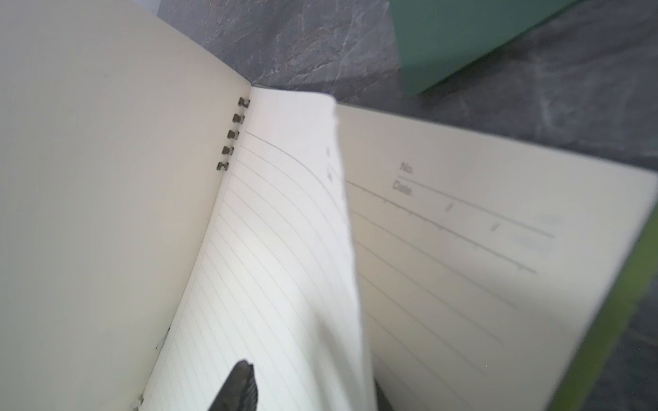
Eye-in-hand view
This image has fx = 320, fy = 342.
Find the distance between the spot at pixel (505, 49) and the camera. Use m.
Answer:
0.093 m
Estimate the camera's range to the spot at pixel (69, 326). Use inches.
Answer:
5.5 in
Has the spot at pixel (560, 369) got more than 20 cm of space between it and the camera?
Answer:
no
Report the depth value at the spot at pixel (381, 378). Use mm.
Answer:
98 mm
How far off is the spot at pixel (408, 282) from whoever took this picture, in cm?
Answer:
9.8 cm
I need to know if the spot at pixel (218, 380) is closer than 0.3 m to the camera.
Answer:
yes
